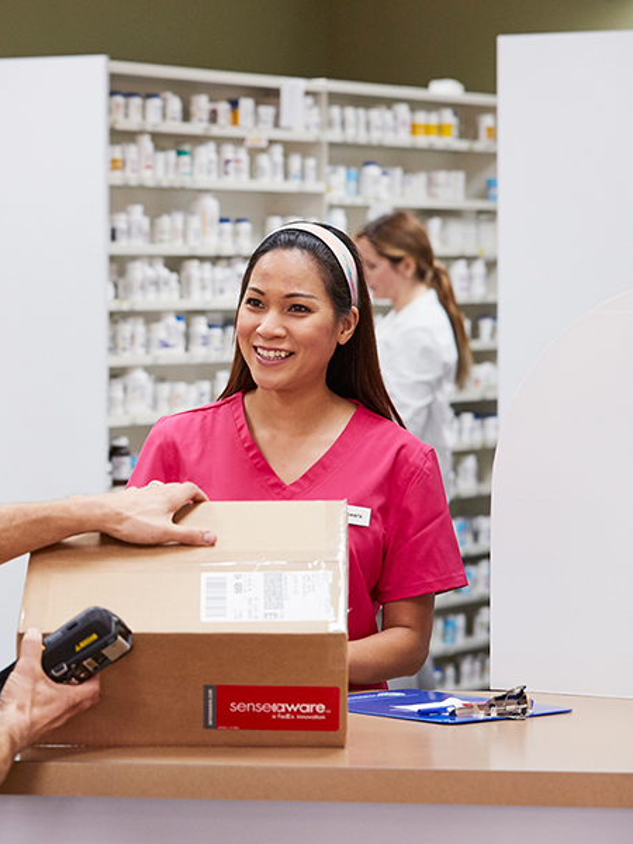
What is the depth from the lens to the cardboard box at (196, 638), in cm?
306.3
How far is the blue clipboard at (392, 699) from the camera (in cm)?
330.7
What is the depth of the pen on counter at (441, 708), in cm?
325.2
